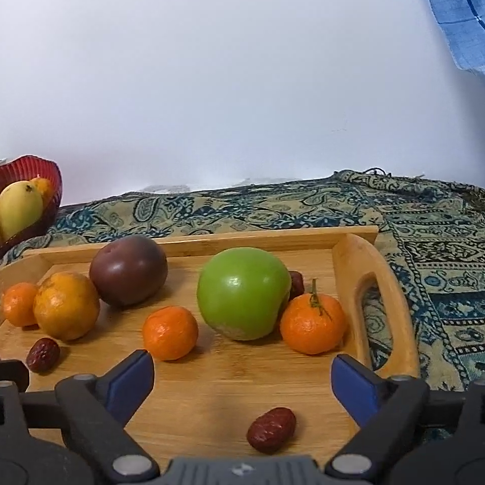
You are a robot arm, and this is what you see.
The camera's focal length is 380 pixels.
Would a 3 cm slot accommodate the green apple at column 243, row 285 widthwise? no
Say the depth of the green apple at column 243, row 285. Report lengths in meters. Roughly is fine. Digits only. 0.22
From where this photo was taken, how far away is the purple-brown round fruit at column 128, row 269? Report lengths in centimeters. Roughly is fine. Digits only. 28
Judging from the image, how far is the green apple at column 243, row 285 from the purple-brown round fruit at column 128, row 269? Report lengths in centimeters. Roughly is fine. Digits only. 11
